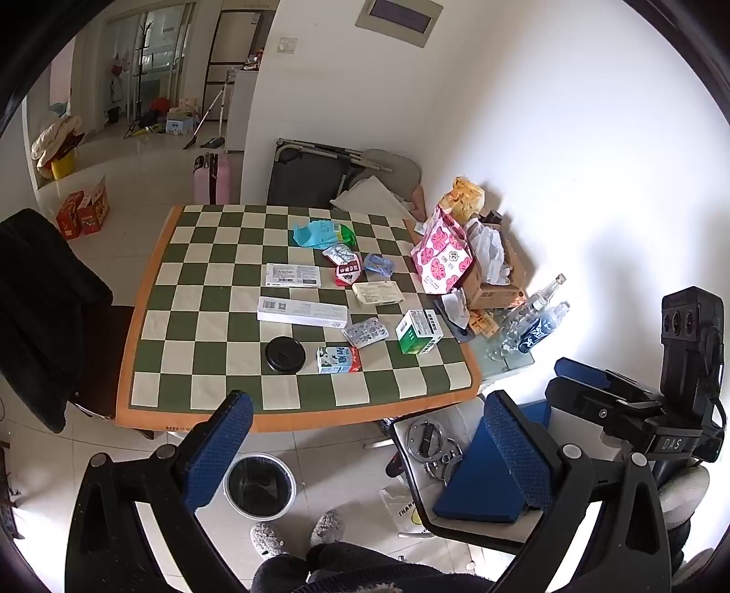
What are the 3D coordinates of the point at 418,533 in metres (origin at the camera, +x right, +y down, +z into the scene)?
(0.210, 0.908, 0.854)

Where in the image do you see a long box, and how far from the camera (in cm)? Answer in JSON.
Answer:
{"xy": [301, 311], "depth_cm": 62.7}

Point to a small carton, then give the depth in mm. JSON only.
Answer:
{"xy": [339, 359], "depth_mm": 584}

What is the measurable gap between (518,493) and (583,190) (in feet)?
2.962

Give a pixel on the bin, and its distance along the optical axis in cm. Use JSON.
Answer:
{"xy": [259, 486], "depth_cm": 85.5}

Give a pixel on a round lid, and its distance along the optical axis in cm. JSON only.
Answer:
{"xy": [285, 355], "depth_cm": 57.2}

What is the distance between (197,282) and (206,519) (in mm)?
962

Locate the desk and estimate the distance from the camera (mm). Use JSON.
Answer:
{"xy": [151, 329], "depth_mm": 493}

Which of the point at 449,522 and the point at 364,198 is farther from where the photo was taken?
the point at 364,198

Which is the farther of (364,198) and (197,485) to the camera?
(364,198)

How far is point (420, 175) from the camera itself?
4.766 ft

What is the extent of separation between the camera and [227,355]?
534mm

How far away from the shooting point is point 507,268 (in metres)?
0.760

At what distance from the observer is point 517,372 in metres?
0.839

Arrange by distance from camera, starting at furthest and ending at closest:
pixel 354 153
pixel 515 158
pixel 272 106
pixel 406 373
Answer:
pixel 354 153
pixel 272 106
pixel 515 158
pixel 406 373

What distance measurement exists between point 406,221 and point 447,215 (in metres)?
0.290

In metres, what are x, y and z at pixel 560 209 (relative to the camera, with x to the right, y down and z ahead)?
(0.630, -0.329, 0.704)

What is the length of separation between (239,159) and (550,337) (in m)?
2.899

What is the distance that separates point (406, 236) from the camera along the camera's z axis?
39.67 inches

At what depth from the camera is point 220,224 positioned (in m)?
0.749

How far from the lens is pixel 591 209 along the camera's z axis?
1.958 feet

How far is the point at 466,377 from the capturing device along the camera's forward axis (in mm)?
705
